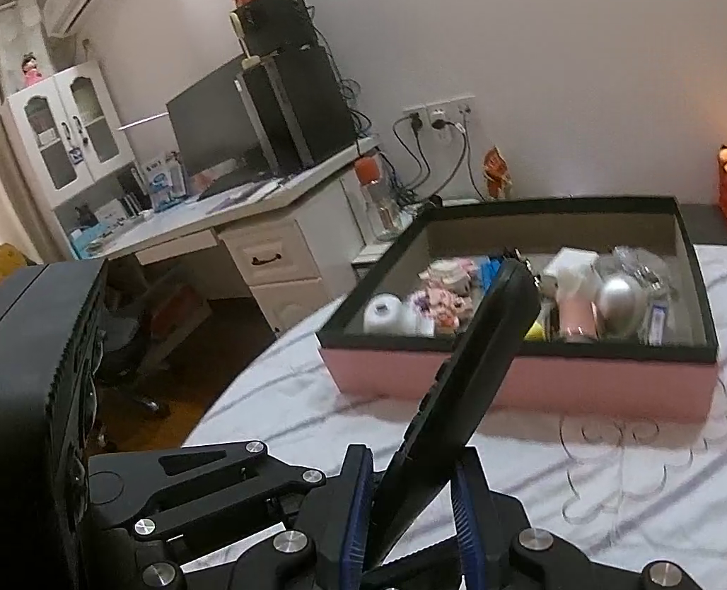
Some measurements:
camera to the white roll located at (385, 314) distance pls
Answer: approx. 33.1cm
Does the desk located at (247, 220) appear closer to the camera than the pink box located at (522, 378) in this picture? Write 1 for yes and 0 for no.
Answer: 0
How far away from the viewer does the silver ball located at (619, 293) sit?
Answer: approx. 26.8cm
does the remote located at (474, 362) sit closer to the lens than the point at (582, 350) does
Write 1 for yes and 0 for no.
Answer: 1
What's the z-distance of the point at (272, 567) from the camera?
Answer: approx. 6.7cm
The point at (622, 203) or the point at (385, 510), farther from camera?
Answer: the point at (622, 203)
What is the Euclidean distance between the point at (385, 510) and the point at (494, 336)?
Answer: approx. 5.3cm
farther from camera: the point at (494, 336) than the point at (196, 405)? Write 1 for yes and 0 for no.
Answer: 0
